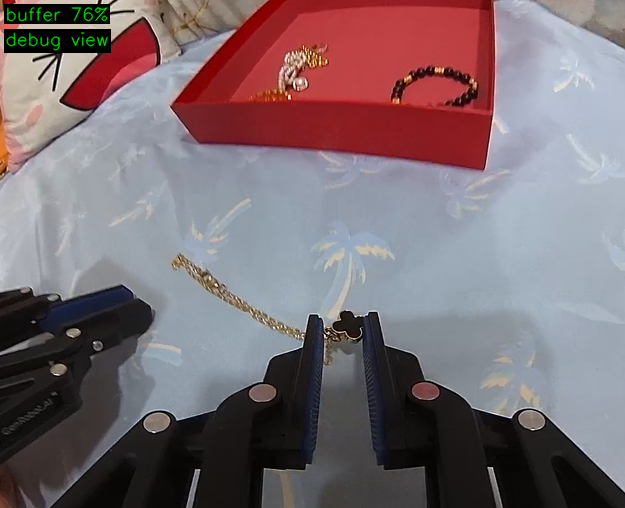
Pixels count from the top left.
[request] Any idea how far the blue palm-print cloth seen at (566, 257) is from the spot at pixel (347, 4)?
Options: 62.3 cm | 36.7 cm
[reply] 36.7 cm
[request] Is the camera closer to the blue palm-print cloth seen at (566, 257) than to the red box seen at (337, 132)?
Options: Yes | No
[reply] Yes
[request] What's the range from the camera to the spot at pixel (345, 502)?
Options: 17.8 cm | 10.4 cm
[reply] 10.4 cm
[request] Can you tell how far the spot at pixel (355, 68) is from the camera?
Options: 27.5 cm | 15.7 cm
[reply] 27.5 cm
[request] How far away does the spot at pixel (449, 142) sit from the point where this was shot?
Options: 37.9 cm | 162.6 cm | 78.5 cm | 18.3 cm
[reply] 18.3 cm
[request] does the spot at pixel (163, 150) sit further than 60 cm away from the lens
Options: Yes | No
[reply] No
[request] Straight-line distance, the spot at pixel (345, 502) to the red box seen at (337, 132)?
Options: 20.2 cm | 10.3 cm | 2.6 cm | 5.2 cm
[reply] 20.2 cm
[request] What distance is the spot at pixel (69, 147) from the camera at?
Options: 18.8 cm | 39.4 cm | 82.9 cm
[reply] 39.4 cm
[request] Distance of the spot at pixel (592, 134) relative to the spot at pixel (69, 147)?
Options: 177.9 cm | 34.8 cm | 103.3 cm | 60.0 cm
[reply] 60.0 cm
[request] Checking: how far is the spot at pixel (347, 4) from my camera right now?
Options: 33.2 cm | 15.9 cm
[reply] 33.2 cm
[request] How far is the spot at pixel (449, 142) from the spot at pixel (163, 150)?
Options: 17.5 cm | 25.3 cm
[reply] 25.3 cm
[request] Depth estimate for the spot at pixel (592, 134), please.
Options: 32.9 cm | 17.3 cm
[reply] 17.3 cm
